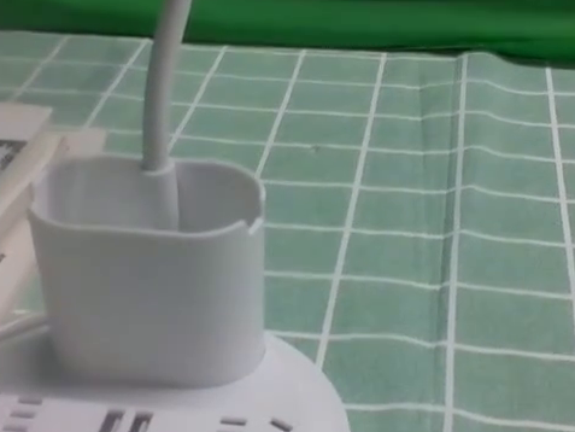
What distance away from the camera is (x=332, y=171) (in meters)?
0.520

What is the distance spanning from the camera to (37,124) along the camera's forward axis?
48.0 centimetres

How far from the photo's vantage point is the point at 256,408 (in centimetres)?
33.2

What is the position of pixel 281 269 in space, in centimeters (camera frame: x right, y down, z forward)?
(-0.2, 2.2, 45.1)

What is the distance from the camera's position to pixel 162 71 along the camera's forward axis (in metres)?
0.308

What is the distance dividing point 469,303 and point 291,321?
0.072 m

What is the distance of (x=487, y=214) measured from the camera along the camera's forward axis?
487 millimetres

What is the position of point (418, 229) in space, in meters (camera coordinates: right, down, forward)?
(0.058, 0.006, 0.477)

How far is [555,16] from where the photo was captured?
0.630 meters

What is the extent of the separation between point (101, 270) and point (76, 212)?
0.021m

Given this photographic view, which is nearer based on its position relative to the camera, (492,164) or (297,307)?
(297,307)

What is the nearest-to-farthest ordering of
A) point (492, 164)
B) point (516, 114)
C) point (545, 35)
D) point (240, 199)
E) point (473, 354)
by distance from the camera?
1. point (240, 199)
2. point (473, 354)
3. point (492, 164)
4. point (516, 114)
5. point (545, 35)

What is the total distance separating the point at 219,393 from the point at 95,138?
224mm

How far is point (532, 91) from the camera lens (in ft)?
1.953

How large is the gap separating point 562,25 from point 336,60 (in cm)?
13.1

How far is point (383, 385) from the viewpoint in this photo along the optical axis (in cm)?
38.8

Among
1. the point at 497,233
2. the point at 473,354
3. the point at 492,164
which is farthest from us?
the point at 492,164

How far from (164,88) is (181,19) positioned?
0.020 meters

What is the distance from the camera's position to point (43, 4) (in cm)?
64.6

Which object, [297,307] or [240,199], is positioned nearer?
[240,199]

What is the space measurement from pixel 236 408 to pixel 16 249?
15.5cm

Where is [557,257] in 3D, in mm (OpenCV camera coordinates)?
(114, 18, 458)

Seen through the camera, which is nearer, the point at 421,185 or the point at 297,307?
the point at 297,307
